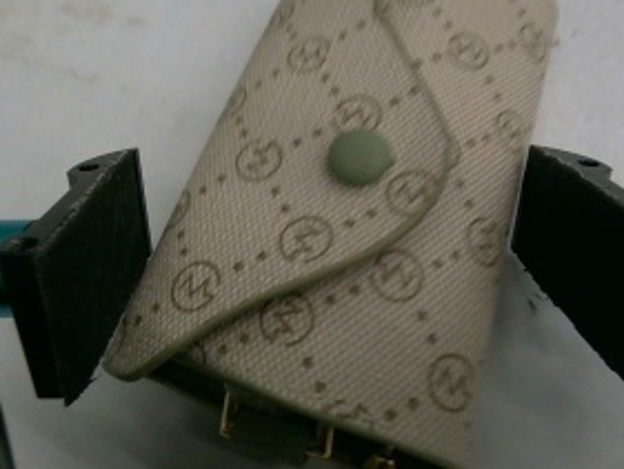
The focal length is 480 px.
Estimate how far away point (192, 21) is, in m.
0.138
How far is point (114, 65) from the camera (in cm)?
13.4
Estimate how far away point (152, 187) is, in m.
0.116
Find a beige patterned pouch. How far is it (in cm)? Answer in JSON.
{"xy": [314, 296], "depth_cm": 7.3}
